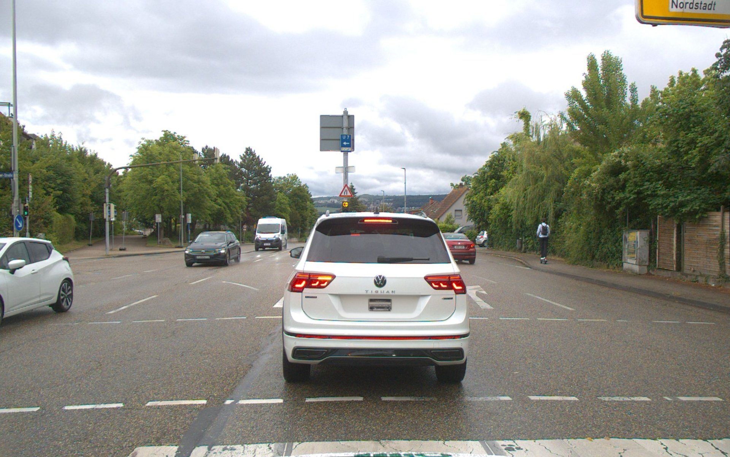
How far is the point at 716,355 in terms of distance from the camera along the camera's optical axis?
7.85 meters

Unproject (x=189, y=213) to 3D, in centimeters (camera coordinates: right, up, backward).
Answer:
(-2006, 126, -6806)

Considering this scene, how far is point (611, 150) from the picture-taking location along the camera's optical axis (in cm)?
2372

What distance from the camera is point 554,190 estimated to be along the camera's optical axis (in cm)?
3141

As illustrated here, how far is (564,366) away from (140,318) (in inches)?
291

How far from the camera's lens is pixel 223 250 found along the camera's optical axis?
2695 centimetres

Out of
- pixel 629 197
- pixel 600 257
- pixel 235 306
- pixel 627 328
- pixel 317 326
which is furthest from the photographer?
pixel 600 257

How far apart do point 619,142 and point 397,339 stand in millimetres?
21658

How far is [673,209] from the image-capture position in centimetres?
1811

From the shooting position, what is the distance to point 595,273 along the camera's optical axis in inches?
825

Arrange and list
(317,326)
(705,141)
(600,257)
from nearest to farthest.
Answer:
(317,326) < (705,141) < (600,257)

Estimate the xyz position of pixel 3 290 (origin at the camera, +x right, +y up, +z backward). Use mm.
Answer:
(-5893, -999, -9857)

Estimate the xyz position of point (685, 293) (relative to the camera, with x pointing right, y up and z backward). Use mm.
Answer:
(7726, -1596, -15074)

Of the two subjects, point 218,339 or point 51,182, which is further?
point 51,182

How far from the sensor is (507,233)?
1725 inches

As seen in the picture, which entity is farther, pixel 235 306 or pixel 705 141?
pixel 705 141

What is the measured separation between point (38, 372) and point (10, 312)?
3.86 m

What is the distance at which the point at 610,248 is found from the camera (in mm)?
23182

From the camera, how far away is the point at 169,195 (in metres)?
56.9

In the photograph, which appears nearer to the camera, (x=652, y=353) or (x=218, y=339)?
(x=652, y=353)

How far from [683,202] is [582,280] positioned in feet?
12.3

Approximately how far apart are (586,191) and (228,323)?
15.4 metres

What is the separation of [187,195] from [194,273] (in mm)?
42927
